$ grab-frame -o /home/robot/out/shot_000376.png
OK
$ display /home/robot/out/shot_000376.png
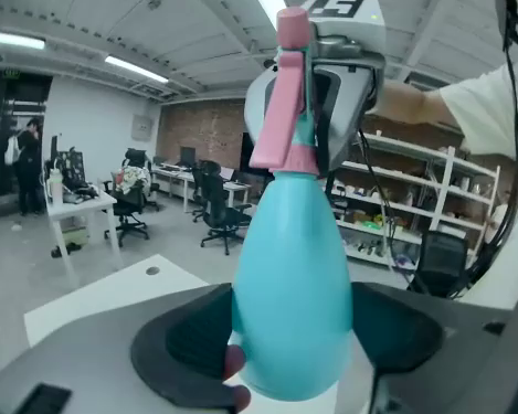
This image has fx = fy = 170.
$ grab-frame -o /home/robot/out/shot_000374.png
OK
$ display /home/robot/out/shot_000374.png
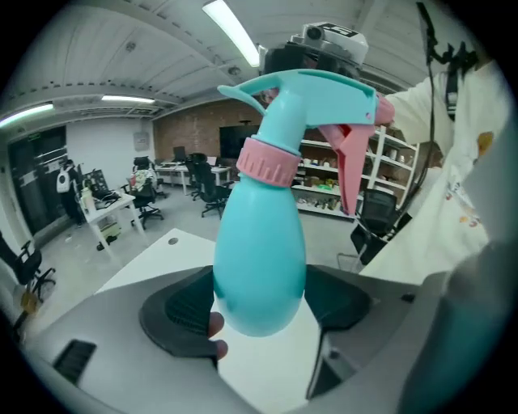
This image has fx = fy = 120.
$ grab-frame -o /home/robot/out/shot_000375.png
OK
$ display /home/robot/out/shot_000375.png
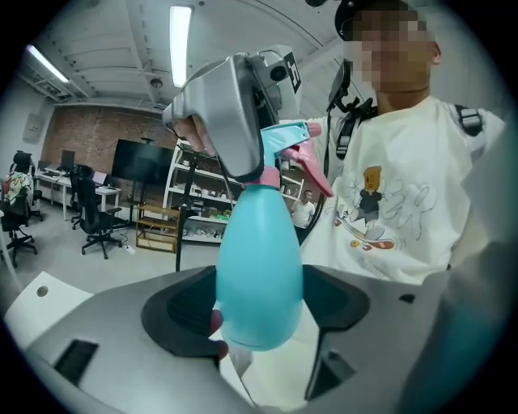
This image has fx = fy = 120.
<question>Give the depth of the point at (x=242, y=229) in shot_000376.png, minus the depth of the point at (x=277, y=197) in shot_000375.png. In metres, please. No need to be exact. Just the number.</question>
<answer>3.0</answer>
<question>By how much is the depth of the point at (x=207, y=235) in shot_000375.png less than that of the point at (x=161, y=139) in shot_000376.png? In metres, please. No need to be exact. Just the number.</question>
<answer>2.1</answer>
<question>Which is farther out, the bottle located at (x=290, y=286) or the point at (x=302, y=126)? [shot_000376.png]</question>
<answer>point at (x=302, y=126)</answer>
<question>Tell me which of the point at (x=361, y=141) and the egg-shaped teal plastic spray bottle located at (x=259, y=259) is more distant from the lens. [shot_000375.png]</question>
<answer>point at (x=361, y=141)</answer>
